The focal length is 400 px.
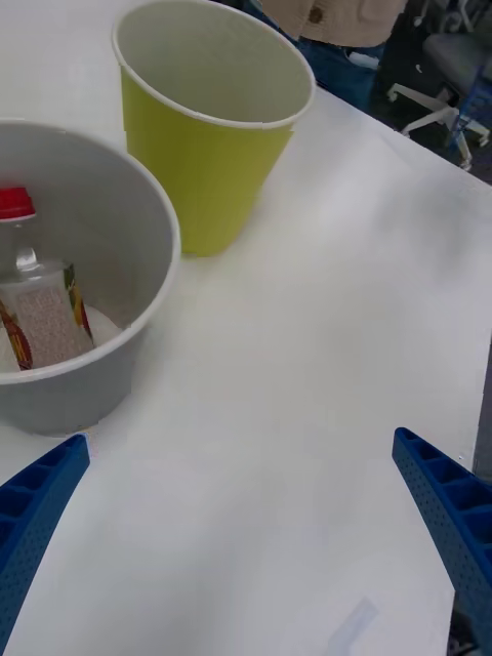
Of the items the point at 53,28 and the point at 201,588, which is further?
the point at 53,28

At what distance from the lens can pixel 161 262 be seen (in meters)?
0.298

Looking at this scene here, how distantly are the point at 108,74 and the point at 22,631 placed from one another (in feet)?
2.575

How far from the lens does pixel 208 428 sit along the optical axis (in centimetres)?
45.4

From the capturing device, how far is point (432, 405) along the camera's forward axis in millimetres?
545

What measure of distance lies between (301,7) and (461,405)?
2.410 ft

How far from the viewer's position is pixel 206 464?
0.436 m

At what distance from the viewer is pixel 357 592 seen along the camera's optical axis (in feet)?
1.364

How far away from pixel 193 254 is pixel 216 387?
0.639ft

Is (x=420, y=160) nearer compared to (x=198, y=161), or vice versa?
(x=198, y=161)

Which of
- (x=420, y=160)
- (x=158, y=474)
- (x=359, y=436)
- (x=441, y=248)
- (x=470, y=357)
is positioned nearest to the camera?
(x=158, y=474)

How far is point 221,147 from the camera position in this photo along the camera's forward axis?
37.8 centimetres

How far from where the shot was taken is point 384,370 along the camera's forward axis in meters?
0.551

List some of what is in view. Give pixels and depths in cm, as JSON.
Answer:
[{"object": "bottle", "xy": [35, 303], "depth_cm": 36.5}]

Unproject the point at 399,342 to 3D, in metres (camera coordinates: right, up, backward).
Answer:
(0.223, -0.018, -0.580)

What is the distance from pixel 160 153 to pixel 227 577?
1.402 feet

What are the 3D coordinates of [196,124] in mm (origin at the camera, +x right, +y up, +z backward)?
(-43, 183, -356)

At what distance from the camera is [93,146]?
303 millimetres
